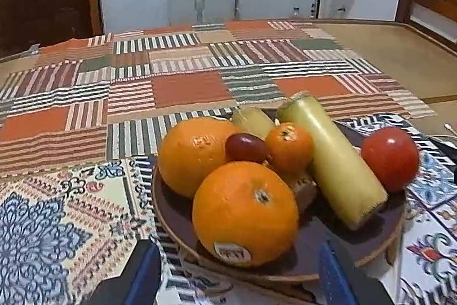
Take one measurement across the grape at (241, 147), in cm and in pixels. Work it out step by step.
Real size ~ 2.7 cm
Opposite edges: (224, 146), (268, 149)
Apparent size = sqrt((268 - 224)**2 + (149 - 146)**2) = 44 px
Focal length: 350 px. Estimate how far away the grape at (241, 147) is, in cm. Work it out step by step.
Depth = focal length * real size / apparent size = 350 * 2.7 / 44 = 21.5 cm
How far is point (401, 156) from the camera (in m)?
0.23
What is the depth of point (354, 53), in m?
1.10
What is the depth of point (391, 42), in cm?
127.2
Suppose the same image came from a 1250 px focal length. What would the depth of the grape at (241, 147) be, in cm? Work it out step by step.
Depth = focal length * real size / apparent size = 1250 * 2.7 / 44 = 76.7 cm
